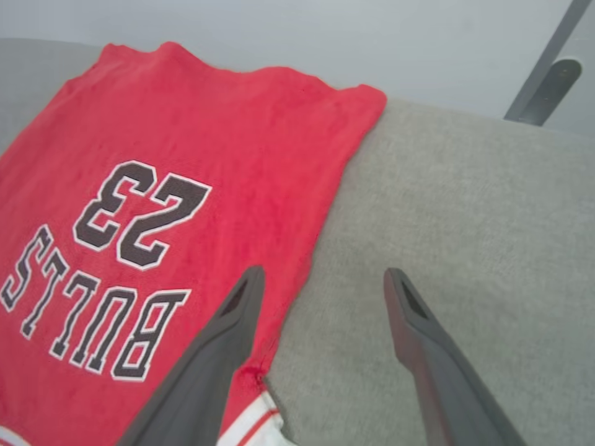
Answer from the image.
Query: depth from camera for the dark stand leg at <544, 87>
a: 30.7 inches
b: 54.8 inches
c: 17.2 inches
Result: c
Query: Of the bare cushion at <481, 217> and the garment at <185, 155>, which one is farther from the camera?
a: the bare cushion
b: the garment
Result: b
Query: Range to point <115, 28>?
a: 44.3 inches
b: 161.6 inches
c: 23.2 inches
d: 84.6 inches
Result: c
